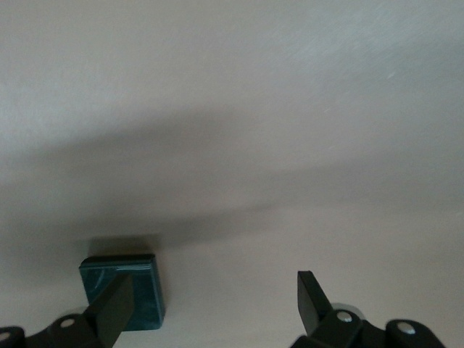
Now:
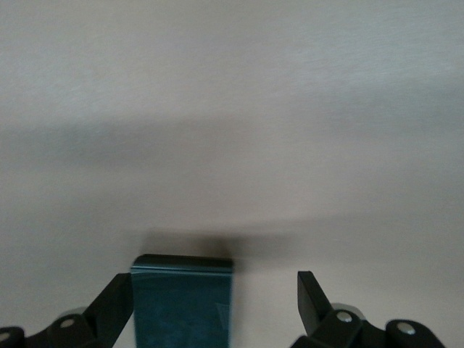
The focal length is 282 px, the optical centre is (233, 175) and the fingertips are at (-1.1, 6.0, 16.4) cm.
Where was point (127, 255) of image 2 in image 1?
[76, 258]
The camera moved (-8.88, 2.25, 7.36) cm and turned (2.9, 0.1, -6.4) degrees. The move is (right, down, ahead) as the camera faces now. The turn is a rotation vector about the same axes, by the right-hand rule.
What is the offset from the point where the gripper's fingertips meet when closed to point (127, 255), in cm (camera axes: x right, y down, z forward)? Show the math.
Same point in image 1: (76, 258)
Lens distortion: small
With the camera's turn undone = (76, 258) rotated by (-2.9, -0.1, 6.4) degrees = (64, 255)
Disparity in x = 64 - 127 = -63 px
Pixels from centre = 64 - 233 = -169 px
Depth = (focal length * move right - pixels from centre * move ahead) / disparity = (282 * (-8.88) - (-169) * 7.36) / (-63) = (-2504.16 - (-1243.84)) / (-63) = -1260.32 / (-63) = 20.0 cm
Right of the camera ≈ -7.6 cm
Down from the camera ≈ 5.8 cm
Offset = (right, down, depth) - fingertips = (-7.6, 5.8, 20.0) - (-1.1, 6.0, 16.4) = (-6.5, -0.2, 3.6) cm
Between the fingers? no
